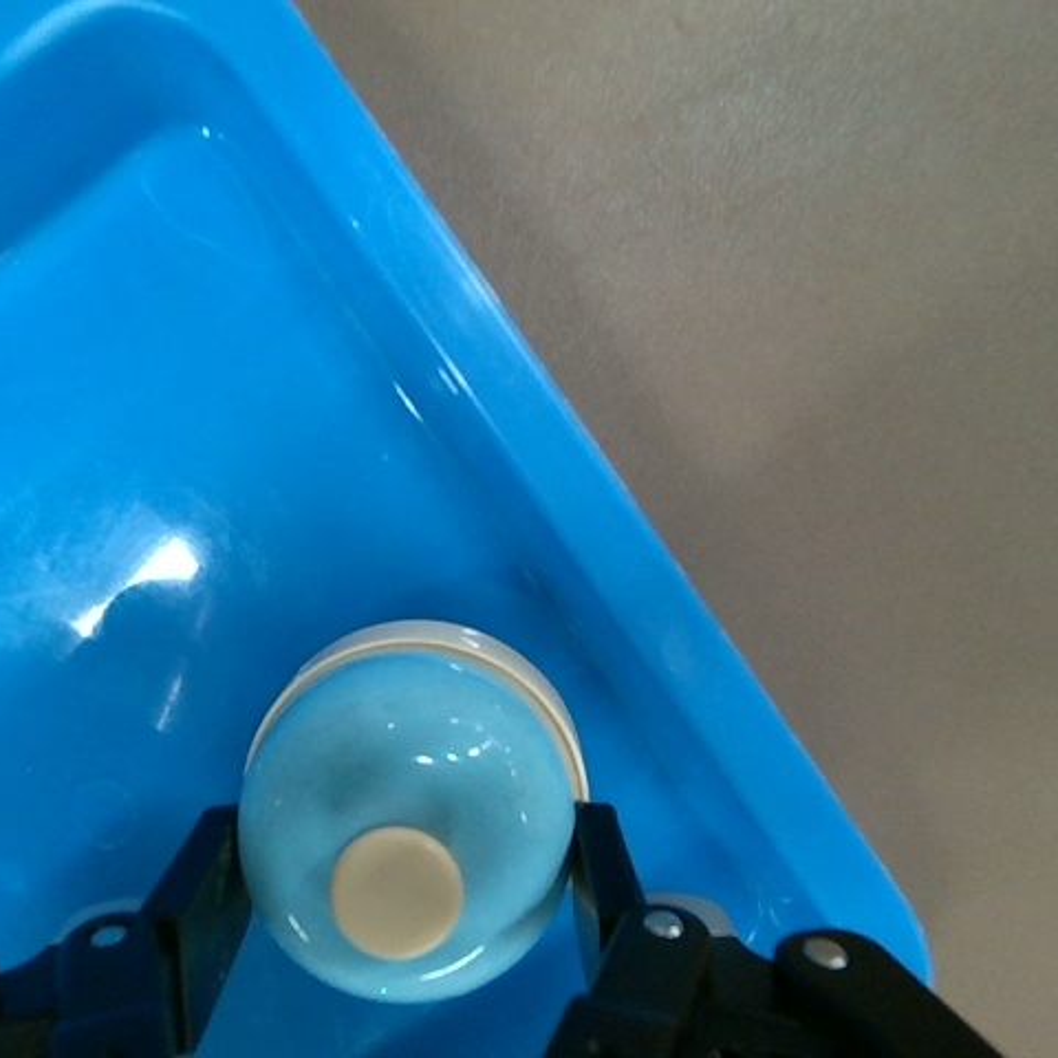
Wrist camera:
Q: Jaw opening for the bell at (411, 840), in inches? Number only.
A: 2.1
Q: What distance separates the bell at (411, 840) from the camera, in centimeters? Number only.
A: 12.3
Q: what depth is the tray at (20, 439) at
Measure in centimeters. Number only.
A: 18.3
